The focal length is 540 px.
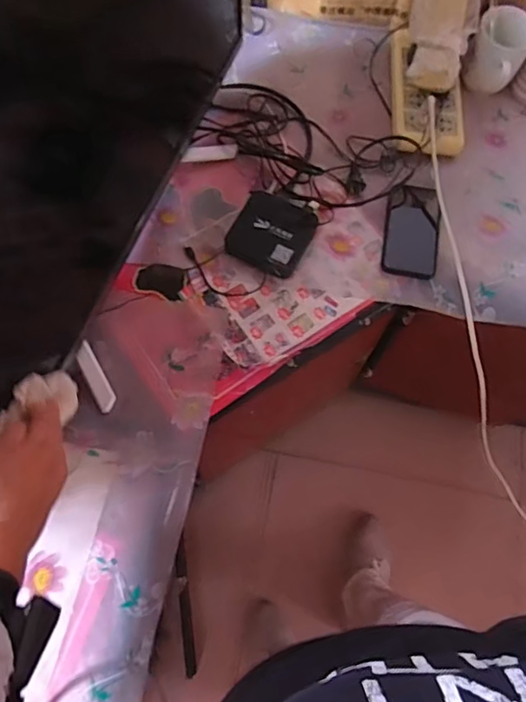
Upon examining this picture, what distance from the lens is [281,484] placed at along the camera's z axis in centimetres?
131.8

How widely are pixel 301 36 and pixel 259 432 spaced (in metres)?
0.826

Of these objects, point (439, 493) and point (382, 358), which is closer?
point (382, 358)

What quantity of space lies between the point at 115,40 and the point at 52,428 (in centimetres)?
69.8

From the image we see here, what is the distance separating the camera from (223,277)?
715 millimetres

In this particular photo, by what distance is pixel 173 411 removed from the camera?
64.8 cm

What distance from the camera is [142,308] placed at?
0.693 meters

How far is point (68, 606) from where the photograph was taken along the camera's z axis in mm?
565

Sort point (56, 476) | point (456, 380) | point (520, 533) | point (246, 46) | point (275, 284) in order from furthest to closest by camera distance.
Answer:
point (520, 533) > point (456, 380) > point (246, 46) > point (275, 284) > point (56, 476)

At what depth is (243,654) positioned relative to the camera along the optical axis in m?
1.121

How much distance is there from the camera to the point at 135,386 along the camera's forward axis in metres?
0.660

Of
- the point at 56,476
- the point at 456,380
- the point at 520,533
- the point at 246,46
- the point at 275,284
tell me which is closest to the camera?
the point at 56,476

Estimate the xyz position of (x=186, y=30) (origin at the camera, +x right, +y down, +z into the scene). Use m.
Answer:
(-0.127, -0.529, 0.895)

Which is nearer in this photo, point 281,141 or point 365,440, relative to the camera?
point 281,141

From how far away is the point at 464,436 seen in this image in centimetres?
120.8

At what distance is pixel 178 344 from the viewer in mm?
679

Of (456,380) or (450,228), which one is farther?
(456,380)

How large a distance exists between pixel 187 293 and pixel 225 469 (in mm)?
678

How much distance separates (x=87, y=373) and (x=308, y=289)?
29.7 cm

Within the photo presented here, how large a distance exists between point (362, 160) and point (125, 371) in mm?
439

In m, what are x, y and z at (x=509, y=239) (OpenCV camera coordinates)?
(0.335, -0.152, 0.737)

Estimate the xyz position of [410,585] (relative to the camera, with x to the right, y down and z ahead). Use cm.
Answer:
(41.2, 65.2, 151.0)

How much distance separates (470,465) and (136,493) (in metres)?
0.877
